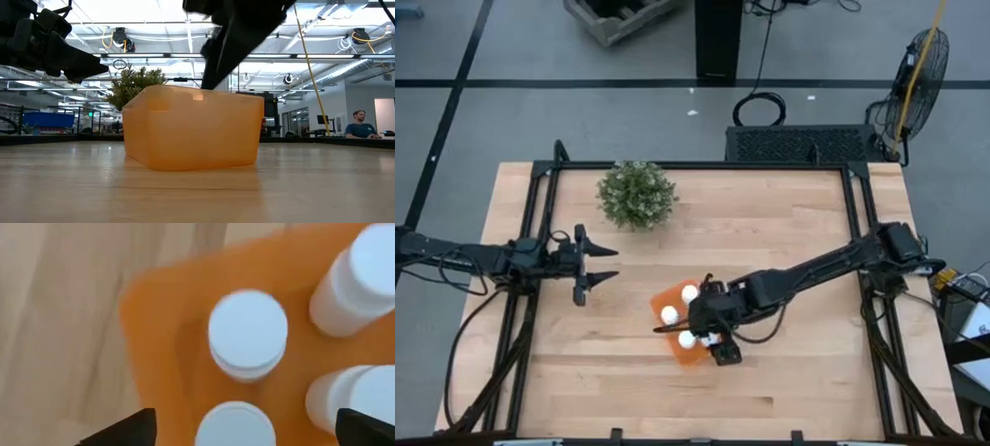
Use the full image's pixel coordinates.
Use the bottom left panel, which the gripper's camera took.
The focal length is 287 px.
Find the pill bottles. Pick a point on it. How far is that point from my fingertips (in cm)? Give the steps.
Where the fingertips would meet: pixel (244, 419), depth ~ 10.9 cm
Pill bottles: pixel (248, 329), depth ~ 12.3 cm
Forward = object depth - fingertip depth = 12.3 - 10.9 = 1.4 cm
Right of the fingertips ~ 0.3 cm
Down from the fingertips ~ -3.6 cm
Distance = sqrt(forward**2 + right**2 + down**2) = sqrt(1.4**2 + 0.3**2 + (-3.6)**2) = 3.9 cm
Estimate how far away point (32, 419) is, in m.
0.196
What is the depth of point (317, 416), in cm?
15.4
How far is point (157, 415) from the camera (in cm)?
18.9
